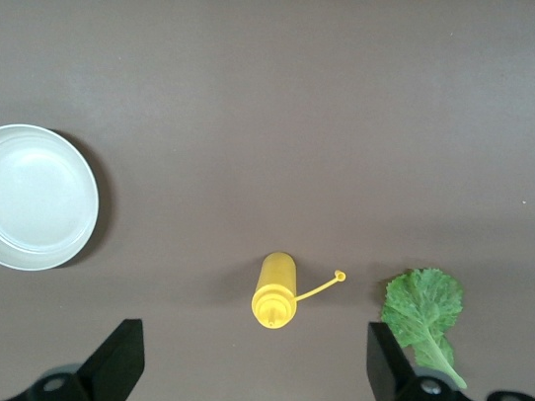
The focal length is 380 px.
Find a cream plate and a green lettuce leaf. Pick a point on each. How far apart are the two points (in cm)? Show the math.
Cream plate: at (32, 201), depth: about 53.0 cm
Green lettuce leaf: at (422, 307), depth: about 52.1 cm
Offset across the image: about 56.2 cm
Depth offset = 53.0 - 52.1 = 0.9 cm
Straight-line distance = sqrt(offset across the image^2 + depth offset^2) = sqrt(56.2^2 + 0.9^2) = 56.2 cm
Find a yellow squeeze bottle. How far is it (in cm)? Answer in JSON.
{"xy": [275, 298], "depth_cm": 39.1}
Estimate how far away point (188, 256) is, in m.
0.540
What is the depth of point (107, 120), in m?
0.520
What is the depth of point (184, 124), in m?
0.519
